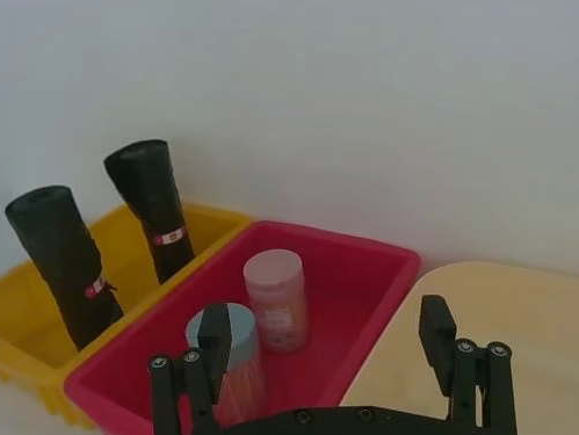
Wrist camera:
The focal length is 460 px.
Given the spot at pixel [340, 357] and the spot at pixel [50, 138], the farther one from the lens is the spot at pixel [50, 138].
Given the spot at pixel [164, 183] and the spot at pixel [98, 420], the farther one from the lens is the spot at pixel [164, 183].
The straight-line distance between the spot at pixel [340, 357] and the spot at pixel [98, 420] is 192 mm.
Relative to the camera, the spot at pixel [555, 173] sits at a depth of 315 mm.
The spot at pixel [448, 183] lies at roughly 361 mm from the camera.
